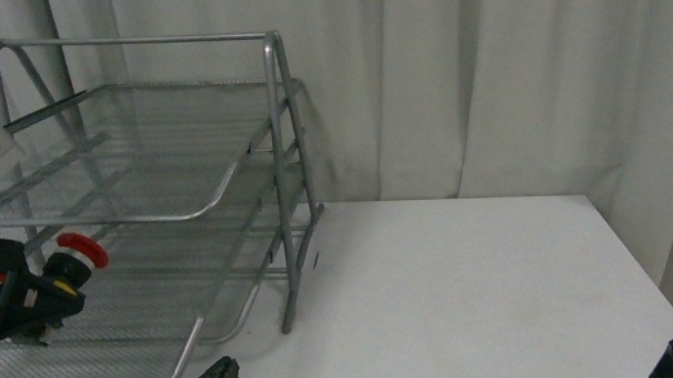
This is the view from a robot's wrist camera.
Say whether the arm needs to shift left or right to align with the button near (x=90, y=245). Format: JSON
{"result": "left"}

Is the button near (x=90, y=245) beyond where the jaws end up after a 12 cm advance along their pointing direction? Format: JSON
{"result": true}

